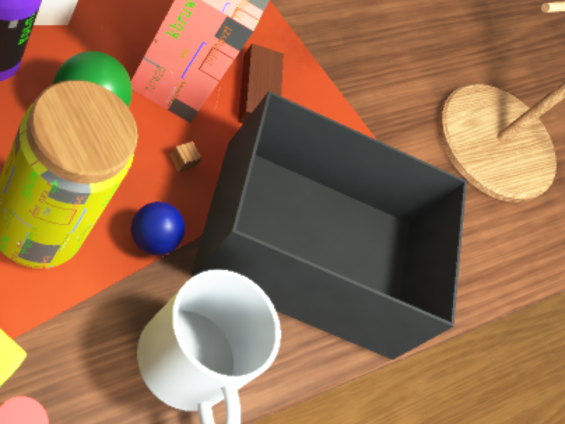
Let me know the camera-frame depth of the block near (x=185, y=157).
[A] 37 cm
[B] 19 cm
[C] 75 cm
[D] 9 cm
[C]
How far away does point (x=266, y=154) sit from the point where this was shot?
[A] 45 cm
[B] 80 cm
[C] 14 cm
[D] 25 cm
[B]
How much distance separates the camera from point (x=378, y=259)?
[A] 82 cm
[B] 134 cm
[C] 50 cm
[A]
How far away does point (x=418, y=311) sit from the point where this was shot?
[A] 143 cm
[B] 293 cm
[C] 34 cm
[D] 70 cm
[D]
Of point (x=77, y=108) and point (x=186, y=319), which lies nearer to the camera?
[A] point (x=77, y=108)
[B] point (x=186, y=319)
[A]
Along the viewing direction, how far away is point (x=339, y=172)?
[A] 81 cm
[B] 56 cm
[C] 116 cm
[A]
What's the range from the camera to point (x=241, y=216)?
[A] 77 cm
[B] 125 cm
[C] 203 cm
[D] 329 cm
[A]
